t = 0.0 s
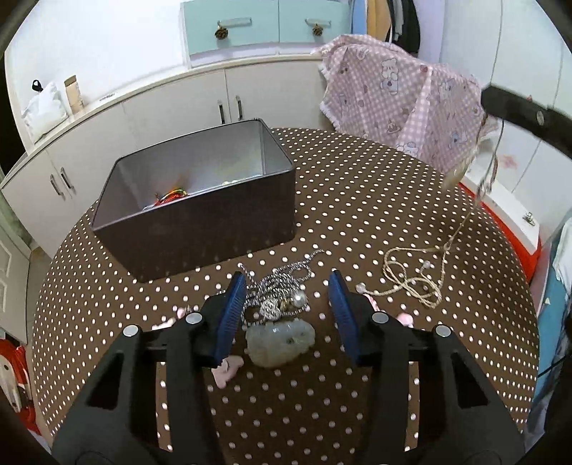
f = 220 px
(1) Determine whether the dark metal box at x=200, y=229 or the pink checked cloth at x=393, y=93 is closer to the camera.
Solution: The dark metal box
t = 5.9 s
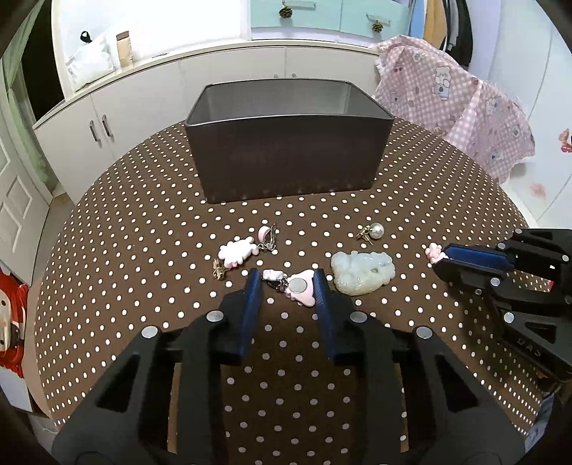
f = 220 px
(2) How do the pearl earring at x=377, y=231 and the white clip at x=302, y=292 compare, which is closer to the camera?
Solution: The white clip
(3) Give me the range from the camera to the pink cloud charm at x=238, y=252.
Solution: Approximately 12.6 centimeters
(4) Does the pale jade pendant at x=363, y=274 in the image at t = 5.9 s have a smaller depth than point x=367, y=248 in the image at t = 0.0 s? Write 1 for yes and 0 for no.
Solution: 1
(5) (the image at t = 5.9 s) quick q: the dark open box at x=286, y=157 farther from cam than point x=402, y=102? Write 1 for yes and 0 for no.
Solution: 0
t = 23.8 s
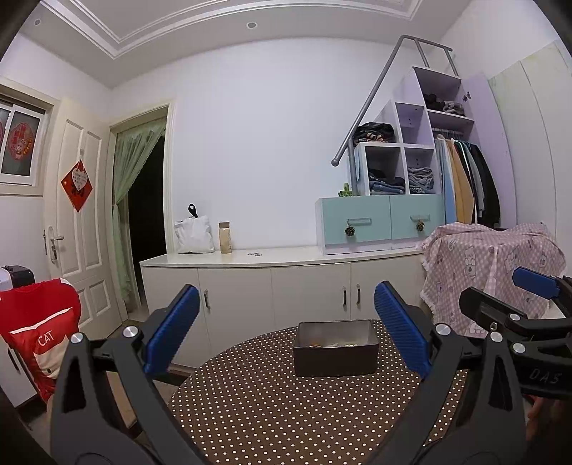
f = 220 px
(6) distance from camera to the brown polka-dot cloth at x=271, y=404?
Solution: Approximately 24.1 centimeters
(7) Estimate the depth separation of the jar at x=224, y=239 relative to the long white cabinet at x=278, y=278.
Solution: Approximately 34.4 centimeters
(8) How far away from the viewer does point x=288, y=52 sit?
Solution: Approximately 142.7 centimeters
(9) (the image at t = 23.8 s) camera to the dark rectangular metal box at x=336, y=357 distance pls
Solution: Approximately 29.6 centimeters
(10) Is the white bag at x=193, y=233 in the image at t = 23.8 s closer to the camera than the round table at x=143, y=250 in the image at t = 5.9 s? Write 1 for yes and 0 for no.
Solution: 0
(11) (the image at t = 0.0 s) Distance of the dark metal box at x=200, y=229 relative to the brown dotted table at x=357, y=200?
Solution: Approximately 14.4 centimeters
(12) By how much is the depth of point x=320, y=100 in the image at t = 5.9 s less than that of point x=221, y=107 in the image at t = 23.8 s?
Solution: 126.3 centimeters
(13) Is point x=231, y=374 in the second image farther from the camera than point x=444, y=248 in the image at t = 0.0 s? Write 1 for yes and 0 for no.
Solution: 0
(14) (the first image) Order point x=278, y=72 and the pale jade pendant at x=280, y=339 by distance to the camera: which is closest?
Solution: The pale jade pendant at x=280, y=339
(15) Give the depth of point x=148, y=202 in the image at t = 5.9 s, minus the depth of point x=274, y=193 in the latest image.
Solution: -127.8 centimeters
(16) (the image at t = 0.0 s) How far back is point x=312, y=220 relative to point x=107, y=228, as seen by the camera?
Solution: Approximately 8.9 centimeters
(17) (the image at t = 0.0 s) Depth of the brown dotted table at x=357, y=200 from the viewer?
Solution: Approximately 20.5 centimeters
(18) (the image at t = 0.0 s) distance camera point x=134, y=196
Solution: Approximately 17.7 centimeters
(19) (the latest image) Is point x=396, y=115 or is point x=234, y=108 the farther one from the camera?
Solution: Point x=234, y=108
